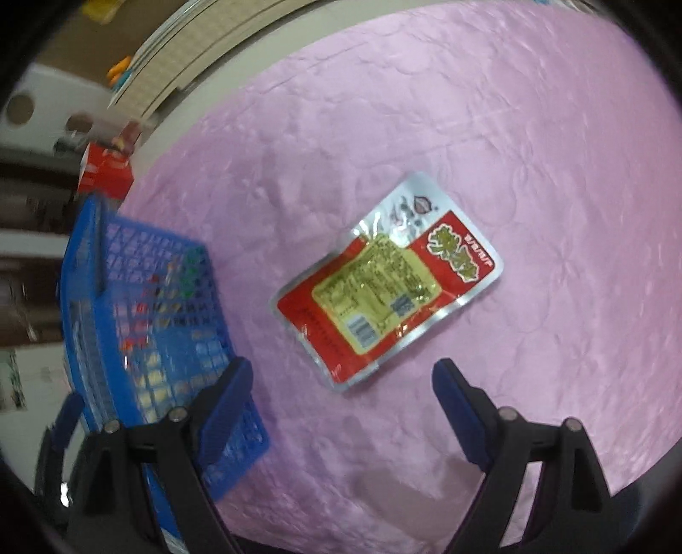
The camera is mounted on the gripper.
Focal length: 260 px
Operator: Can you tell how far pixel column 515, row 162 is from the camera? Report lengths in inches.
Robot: The depth is 5.3 in.
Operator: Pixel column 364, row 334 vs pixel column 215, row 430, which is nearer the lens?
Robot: The closer one is pixel column 215, row 430.
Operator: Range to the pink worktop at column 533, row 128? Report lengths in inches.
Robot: Roughly 4.9 in from the viewpoint.
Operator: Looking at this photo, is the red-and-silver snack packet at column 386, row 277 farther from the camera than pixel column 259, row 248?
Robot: nope
